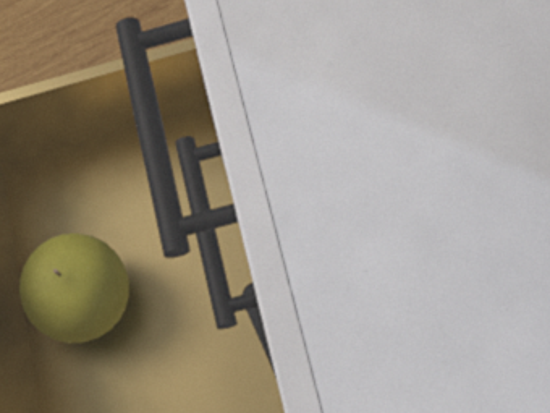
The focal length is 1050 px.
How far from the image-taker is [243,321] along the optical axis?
73.5 cm

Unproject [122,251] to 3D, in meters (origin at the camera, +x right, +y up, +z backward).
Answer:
(-0.111, -0.033, -0.761)

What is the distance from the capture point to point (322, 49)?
0.353m

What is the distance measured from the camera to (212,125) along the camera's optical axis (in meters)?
0.785

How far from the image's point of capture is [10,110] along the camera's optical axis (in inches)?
28.31

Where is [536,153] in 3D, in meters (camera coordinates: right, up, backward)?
(0.079, 0.017, -0.334)

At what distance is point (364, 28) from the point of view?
0.353m

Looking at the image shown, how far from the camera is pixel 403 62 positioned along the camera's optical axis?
0.348 meters

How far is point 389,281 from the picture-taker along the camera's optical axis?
325 millimetres

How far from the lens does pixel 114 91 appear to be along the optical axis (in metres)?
0.730

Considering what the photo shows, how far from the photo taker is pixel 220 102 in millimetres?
369
